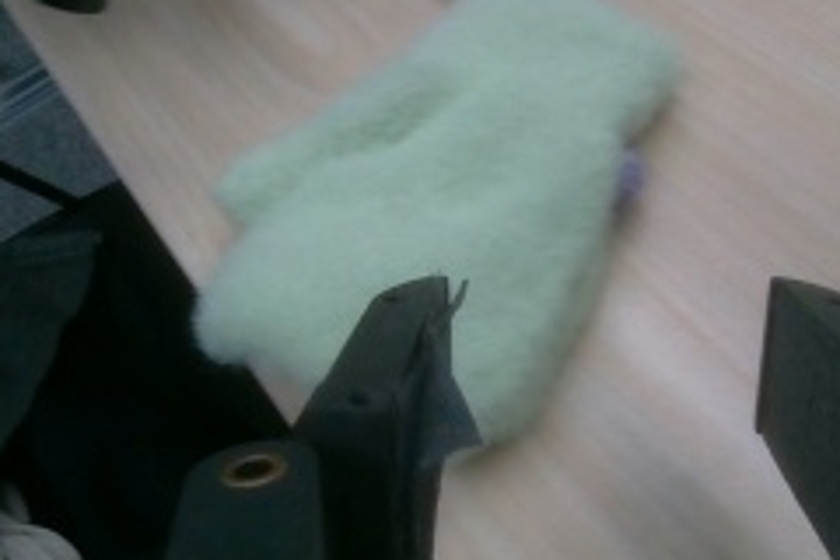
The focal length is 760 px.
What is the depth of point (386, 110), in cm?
16.5
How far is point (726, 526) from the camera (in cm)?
13.2
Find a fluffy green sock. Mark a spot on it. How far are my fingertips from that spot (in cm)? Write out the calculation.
Where the fingertips would meet: pixel (597, 327), depth ≈ 11.2 cm
Fluffy green sock: pixel (449, 173), depth ≈ 15.6 cm
Forward = object depth − fingertip depth = 15.6 − 11.2 = 4.4 cm
Right of the fingertips ≈ -2.7 cm
Down from the fingertips ≈ -2.9 cm
Distance = √(forward² + right² + down²) = √(4.4² + (-2.7)² + (-2.9)²) = 5.9 cm
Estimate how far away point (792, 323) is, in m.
0.092
